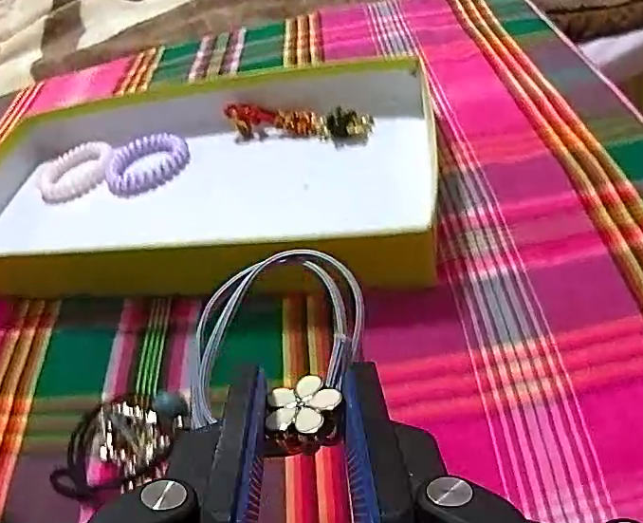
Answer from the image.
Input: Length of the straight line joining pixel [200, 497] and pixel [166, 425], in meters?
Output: 0.133 meters
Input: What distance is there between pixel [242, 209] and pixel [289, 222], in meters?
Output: 0.031 meters
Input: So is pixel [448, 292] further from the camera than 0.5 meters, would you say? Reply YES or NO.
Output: NO
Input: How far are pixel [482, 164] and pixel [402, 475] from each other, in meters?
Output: 0.237 meters
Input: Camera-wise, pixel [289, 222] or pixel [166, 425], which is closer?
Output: pixel [166, 425]
